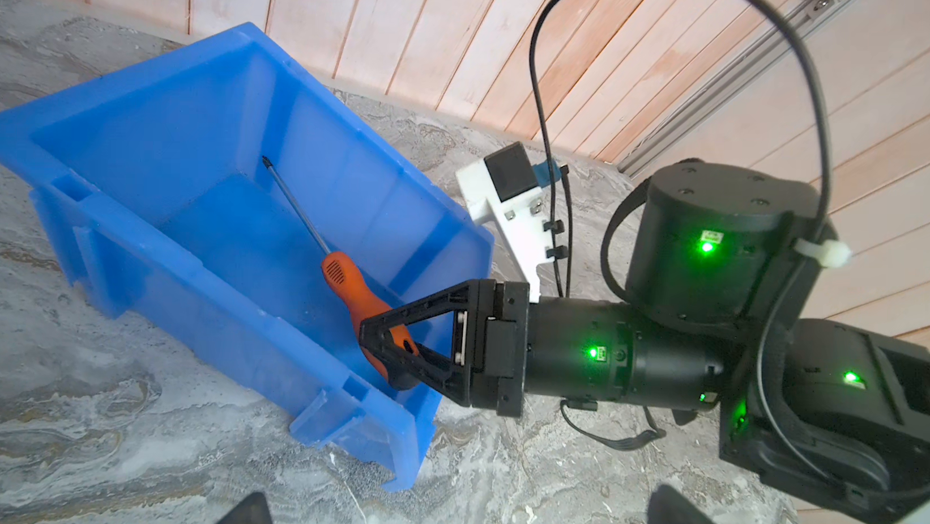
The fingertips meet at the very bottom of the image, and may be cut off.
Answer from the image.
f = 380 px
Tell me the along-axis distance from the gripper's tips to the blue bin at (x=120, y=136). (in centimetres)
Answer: To be level with the blue bin at (x=120, y=136), the gripper must still advance 14.4 cm.
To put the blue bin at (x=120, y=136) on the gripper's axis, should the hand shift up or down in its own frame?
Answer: In the gripper frame, pointing straight at the blue bin at (x=120, y=136) requires the gripper to move up.
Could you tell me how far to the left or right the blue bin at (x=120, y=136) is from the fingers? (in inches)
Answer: Relative to the jaws, the side-to-side position of the blue bin at (x=120, y=136) is 6.6 in to the left.
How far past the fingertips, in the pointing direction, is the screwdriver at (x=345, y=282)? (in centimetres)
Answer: The gripper's remaining advance to be level with the screwdriver at (x=345, y=282) is 17.2 cm.
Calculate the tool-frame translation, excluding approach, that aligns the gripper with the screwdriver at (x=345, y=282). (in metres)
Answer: Aligning the claw with the screwdriver at (x=345, y=282) in the gripper frame takes 0.076 m to the left and 0.024 m down.
